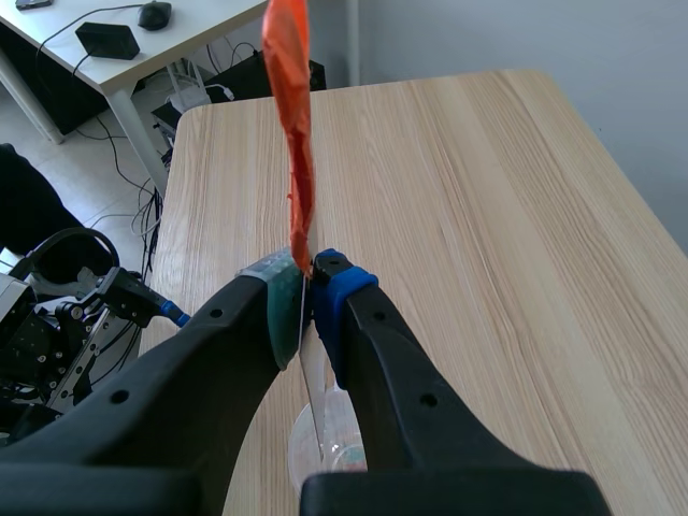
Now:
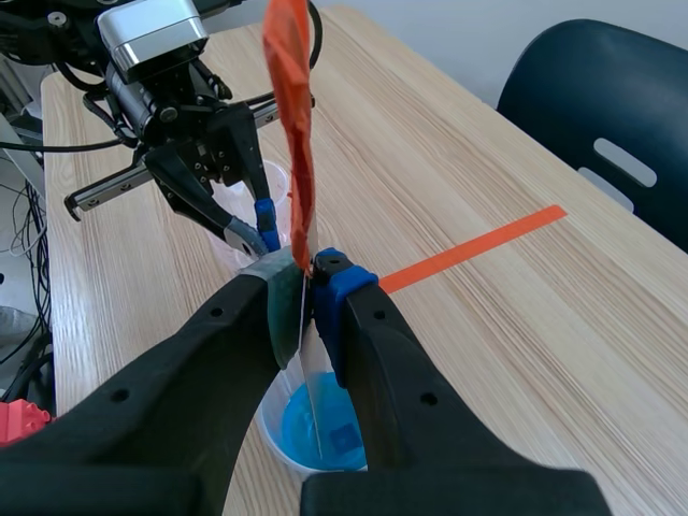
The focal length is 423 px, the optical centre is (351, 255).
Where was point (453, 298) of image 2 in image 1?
out of view
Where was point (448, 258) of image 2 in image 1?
out of view
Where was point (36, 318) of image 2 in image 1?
hidden
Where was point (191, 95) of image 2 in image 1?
out of view
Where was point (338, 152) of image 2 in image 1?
[489, 324]
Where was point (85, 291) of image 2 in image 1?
hidden
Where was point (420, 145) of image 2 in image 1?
[604, 348]
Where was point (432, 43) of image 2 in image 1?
[631, 118]
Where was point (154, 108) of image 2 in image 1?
out of view
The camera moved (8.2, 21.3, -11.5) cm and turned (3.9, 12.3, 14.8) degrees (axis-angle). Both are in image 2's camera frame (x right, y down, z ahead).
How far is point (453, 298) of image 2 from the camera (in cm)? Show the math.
Match in image 1: out of view, so can't triangulate
Estimated depth: about 41.0 cm
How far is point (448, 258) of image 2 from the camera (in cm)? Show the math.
Match in image 1: out of view, so can't triangulate
Estimated depth: about 44.0 cm
